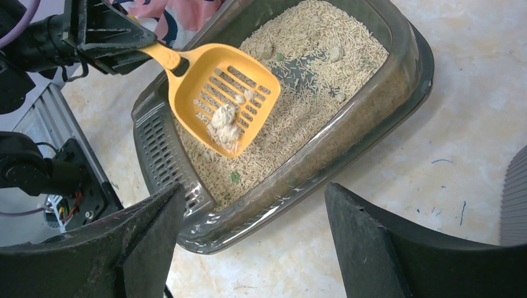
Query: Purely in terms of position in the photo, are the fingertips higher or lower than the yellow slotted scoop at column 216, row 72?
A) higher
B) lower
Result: B)
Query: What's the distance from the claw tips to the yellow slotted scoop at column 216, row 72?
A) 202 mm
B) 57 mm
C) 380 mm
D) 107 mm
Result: A)
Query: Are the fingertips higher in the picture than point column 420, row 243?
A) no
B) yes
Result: B)
